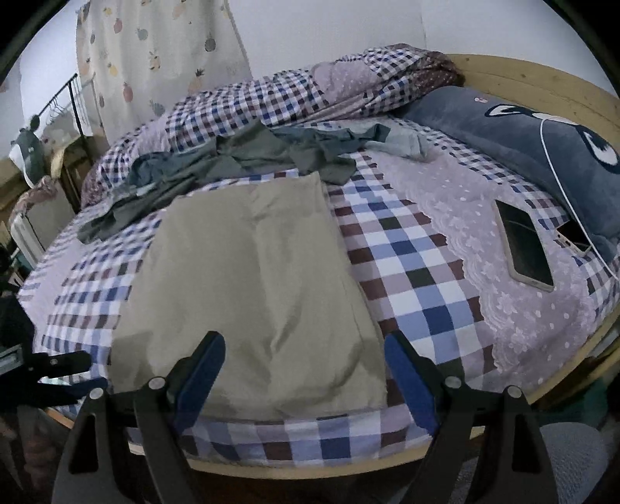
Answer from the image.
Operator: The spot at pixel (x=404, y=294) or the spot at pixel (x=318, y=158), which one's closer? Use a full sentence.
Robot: In this photo, of the spot at pixel (x=318, y=158) and the spot at pixel (x=404, y=294), the one closer to the camera is the spot at pixel (x=404, y=294).
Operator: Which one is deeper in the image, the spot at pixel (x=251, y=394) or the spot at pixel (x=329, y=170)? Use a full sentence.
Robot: Of the spot at pixel (x=329, y=170) and the spot at pixel (x=251, y=394), the more distant from the viewpoint is the spot at pixel (x=329, y=170).
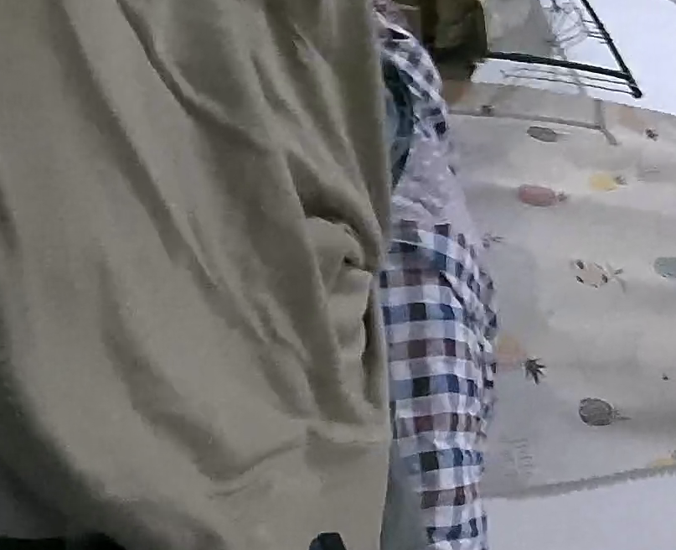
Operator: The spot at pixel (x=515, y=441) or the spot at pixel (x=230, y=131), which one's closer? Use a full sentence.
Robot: In this photo, of the spot at pixel (x=230, y=131) and the spot at pixel (x=515, y=441), the one closer to the camera is the spot at pixel (x=230, y=131).
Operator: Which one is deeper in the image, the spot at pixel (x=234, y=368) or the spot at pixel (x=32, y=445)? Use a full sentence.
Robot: Of the spot at pixel (x=32, y=445) and the spot at pixel (x=234, y=368), the more distant from the viewpoint is the spot at pixel (x=234, y=368).
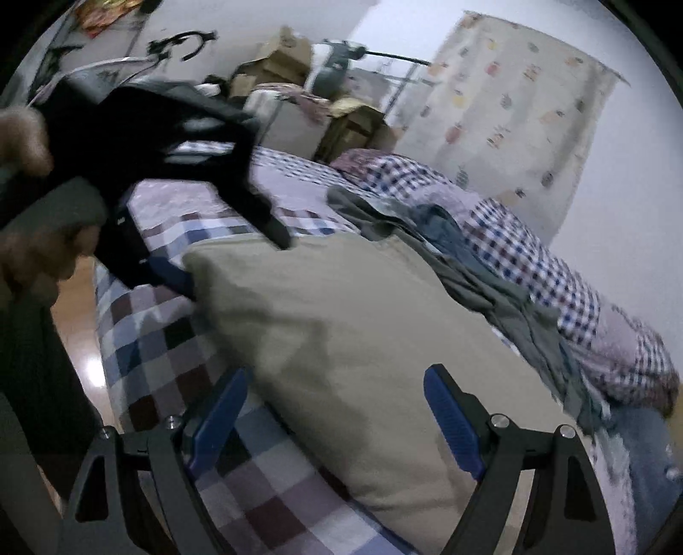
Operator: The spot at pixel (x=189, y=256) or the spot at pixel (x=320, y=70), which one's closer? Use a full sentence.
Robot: In this photo, of the spot at pixel (x=320, y=70) and the spot at pixel (x=189, y=256), the one closer to the camera is the spot at pixel (x=189, y=256).
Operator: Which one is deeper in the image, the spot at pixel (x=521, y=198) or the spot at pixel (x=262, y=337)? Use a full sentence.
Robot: Of the spot at pixel (x=262, y=337) and the spot at pixel (x=521, y=198), the more distant from the viewpoint is the spot at pixel (x=521, y=198).
